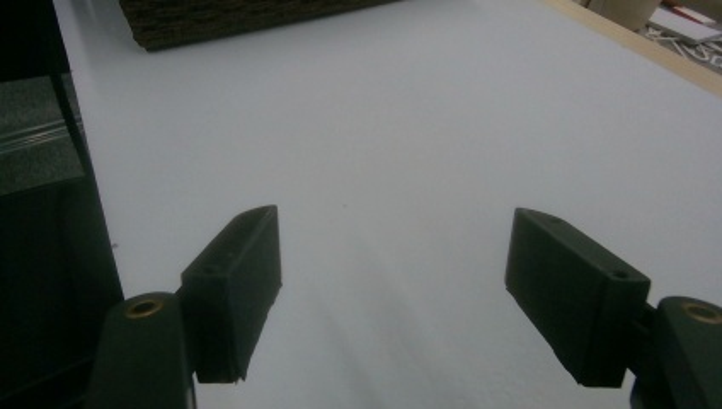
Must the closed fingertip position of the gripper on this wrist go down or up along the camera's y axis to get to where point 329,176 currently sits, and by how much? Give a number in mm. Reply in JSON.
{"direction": "up", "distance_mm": 28}

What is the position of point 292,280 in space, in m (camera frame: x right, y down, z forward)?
(-0.037, 0.041, 0.203)

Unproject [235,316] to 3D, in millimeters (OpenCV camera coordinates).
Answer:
(-24, 21, 71)

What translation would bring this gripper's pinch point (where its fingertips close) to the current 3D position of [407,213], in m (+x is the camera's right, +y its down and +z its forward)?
(0.022, -0.003, 0.123)

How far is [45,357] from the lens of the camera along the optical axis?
0.787 ft

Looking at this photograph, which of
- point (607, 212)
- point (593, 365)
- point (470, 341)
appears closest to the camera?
point (593, 365)

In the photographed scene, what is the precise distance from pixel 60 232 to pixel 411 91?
31.8 centimetres

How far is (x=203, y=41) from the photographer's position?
347mm

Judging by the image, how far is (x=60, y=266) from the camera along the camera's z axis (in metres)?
0.28

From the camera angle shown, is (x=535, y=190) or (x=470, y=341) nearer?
(x=470, y=341)

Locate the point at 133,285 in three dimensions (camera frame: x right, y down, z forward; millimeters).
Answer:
(-121, 43, 197)

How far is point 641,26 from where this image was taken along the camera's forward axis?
71.93 inches

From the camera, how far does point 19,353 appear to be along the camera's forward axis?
24.1 cm

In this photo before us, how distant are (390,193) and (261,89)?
149 mm

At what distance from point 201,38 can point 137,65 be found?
0.06 meters

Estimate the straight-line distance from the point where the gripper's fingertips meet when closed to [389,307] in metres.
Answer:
0.10

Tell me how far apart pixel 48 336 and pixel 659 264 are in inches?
15.55

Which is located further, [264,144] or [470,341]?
[264,144]

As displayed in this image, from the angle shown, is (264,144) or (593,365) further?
(264,144)

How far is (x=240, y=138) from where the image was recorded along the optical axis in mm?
270

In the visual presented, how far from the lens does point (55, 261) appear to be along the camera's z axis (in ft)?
0.94

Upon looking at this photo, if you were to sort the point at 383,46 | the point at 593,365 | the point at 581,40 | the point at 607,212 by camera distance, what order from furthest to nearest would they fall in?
the point at 581,40
the point at 383,46
the point at 607,212
the point at 593,365

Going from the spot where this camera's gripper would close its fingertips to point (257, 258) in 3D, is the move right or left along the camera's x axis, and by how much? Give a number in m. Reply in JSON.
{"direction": "left", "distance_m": 0.032}

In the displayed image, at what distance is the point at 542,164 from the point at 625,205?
59mm

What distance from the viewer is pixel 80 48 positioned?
32.8 cm

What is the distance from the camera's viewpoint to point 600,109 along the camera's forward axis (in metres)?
0.32

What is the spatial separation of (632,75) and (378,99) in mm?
253
